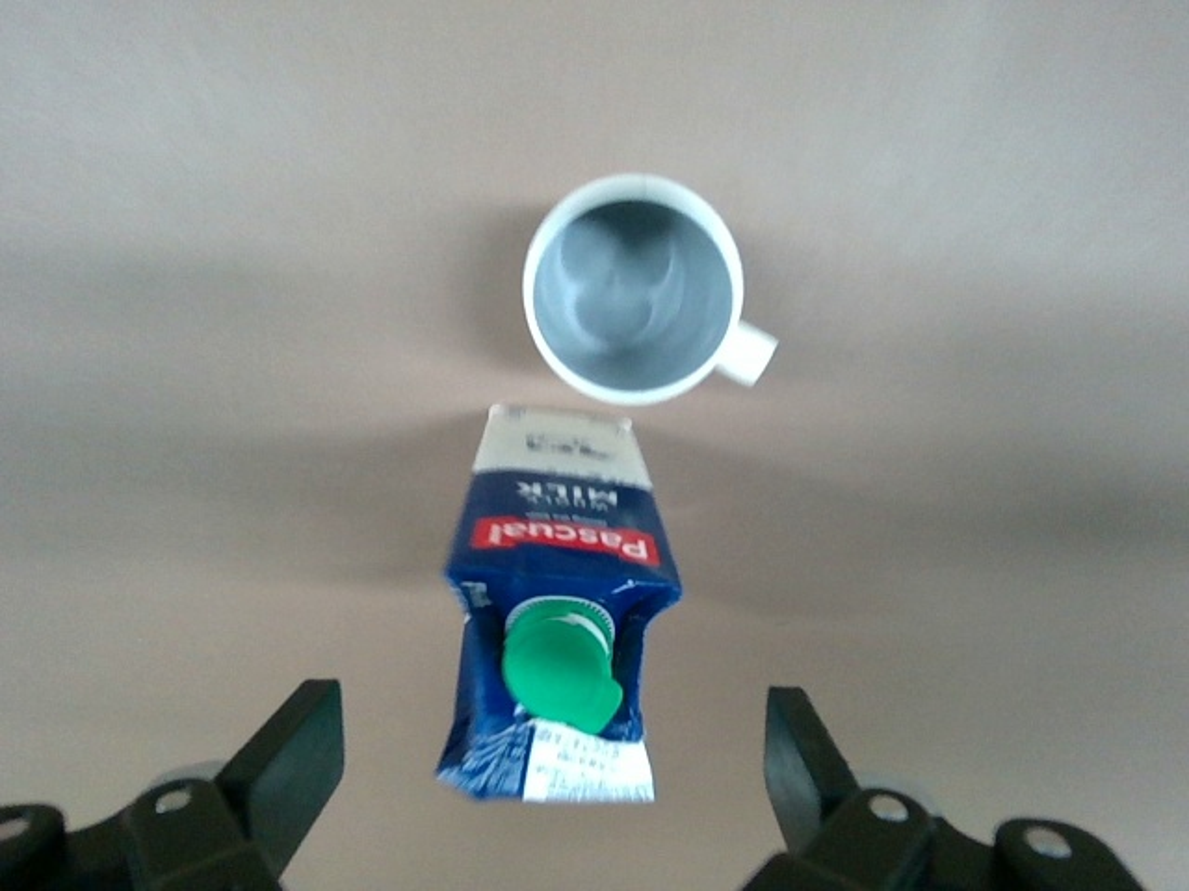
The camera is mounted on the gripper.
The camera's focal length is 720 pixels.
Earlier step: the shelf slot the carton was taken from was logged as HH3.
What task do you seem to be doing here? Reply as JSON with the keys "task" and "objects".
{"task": "probably picking up the milk carton, perhaps to pour into the mug", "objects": ["milk carton", "mug"]}

Which sits in front relative to the camera, the beige-grey cup at x=632, y=288 or the milk at x=558, y=632?
milk

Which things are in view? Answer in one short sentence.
I can see a milk carton with a green cap, a white mug and my two dark gripper fingers.

the milk at x=558, y=632 how wide
I need it in centimeters.
6.1

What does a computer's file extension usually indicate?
The file's type or format

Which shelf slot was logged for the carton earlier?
Slot HH3

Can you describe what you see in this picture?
A blue and white carton with a green cap stands next to an upright white mug on a plain pale surface, with two dark gripper fingers at the bottom edge.

